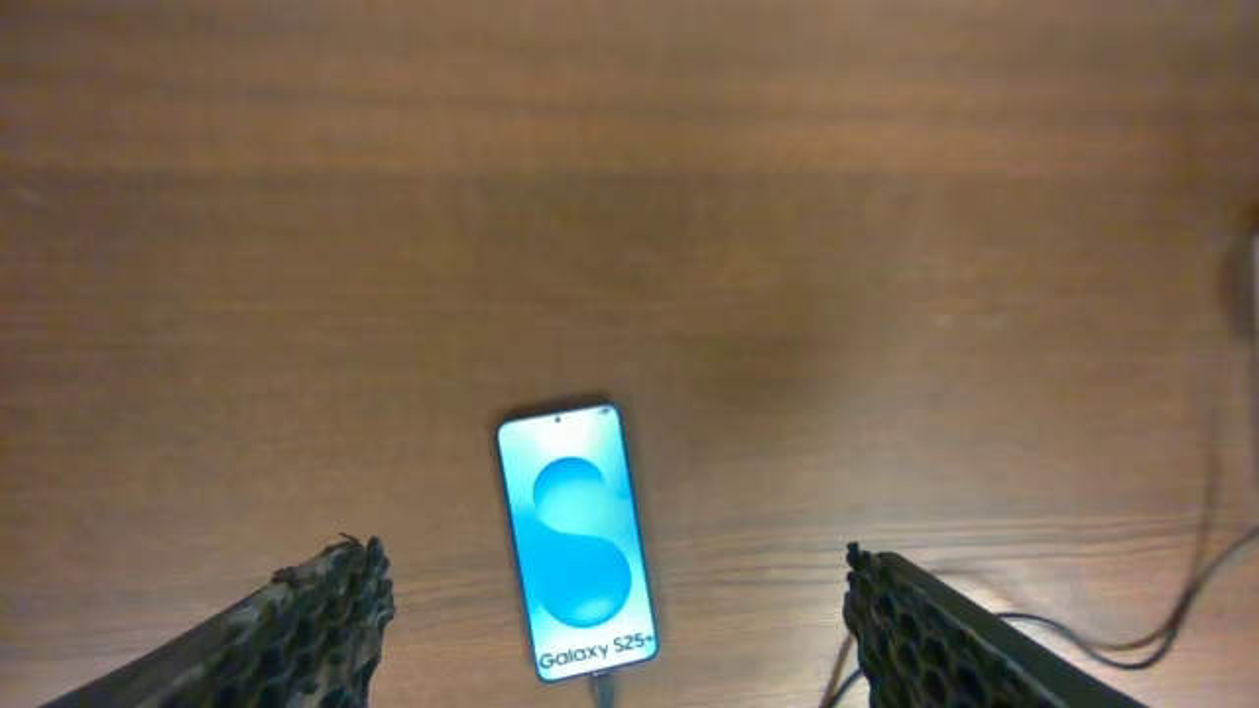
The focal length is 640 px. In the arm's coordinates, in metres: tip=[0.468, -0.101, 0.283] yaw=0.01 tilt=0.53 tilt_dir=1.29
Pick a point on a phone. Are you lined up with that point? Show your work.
Phone: pixel (561, 445)
Where the gripper would land: (549, 434)
Error right in the image ≈ 0.008 m
Error up in the image ≈ -0.006 m
Image right, in the arm's axes = (cos(yaw), sin(yaw)) = (cos(0.01), sin(0.01)) = (1.000, 0.010)
Image up, in the arm's axes = (-sin(yaw), cos(yaw)) = (-0.010, 1.000)
Move = error right × image right + error up × image up = 0.008 × (1.000, 0.010) + (-0.006) × (-0.010, 1.000) = (0.008, -0.006) m
Target = tip + move = (0.468, -0.101) + (0.008, -0.006) = (0.476, -0.107) m
Length of the move = √(0.008² + (-0.006)²) = 0.010 m
Lined up (within 0.02 m)? 0.010 < 0.02, so yes
